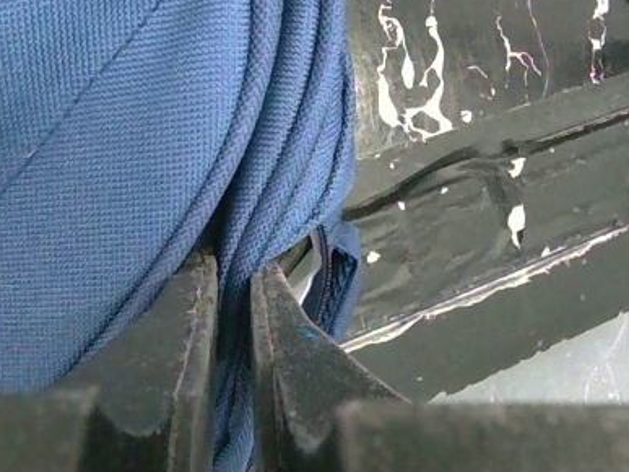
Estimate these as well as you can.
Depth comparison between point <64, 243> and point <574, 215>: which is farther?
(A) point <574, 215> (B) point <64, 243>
(A) point <574, 215>
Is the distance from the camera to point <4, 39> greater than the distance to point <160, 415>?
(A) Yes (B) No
(A) Yes
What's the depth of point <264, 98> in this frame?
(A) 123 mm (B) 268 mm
(A) 123 mm
